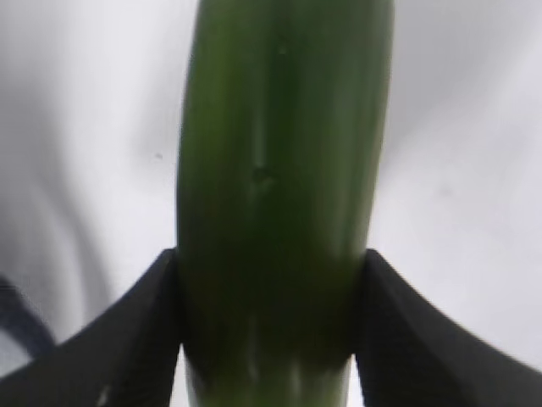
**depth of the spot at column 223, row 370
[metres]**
About 0.101 metres.

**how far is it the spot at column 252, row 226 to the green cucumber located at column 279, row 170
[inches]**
About 0.5 inches.

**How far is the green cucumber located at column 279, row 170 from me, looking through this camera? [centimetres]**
About 8.6 centimetres.

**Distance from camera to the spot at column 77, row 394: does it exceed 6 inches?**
No.

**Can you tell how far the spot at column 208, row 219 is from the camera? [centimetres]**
About 9.3 centimetres.

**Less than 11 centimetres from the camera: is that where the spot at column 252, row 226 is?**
Yes.

